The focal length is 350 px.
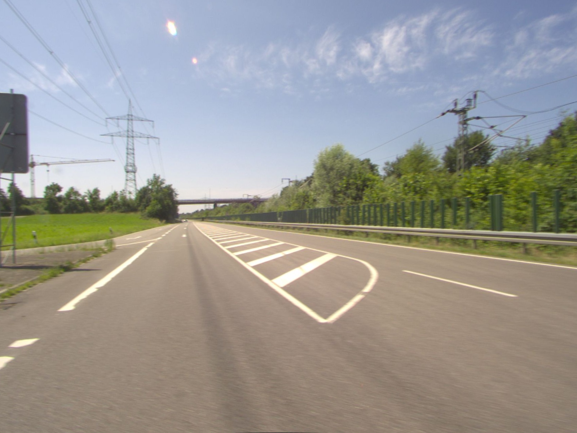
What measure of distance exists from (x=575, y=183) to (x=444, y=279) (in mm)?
8332

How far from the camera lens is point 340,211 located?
24.5 metres

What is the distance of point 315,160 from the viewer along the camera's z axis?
32.3m

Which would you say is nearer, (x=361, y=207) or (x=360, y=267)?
(x=360, y=267)

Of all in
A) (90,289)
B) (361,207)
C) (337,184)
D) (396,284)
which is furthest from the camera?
(337,184)

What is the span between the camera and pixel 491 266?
9.45m

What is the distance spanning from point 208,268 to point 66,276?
3806 mm

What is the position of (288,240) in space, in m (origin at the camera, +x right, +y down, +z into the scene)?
(-0.02, 1.37, 21.33)

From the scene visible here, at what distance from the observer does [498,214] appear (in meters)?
12.3

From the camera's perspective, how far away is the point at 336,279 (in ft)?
26.9

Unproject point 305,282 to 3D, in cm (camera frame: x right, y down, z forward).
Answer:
(37, 141, 789)

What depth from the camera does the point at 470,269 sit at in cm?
915

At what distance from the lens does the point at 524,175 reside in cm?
1524

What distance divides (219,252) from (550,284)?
11.5 metres

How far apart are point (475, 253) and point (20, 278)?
13572mm

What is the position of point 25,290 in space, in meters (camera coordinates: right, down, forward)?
(-5.76, 1.55, 7.55)

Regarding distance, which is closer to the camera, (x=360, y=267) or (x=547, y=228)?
(x=360, y=267)

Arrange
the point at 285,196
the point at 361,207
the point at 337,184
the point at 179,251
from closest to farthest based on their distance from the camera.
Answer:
the point at 179,251
the point at 361,207
the point at 337,184
the point at 285,196

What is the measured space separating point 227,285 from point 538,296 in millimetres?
5794

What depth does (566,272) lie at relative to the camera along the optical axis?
835 cm

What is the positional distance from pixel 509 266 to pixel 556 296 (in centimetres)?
350

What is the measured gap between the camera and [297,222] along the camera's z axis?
33.3 metres

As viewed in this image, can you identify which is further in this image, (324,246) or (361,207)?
(361,207)
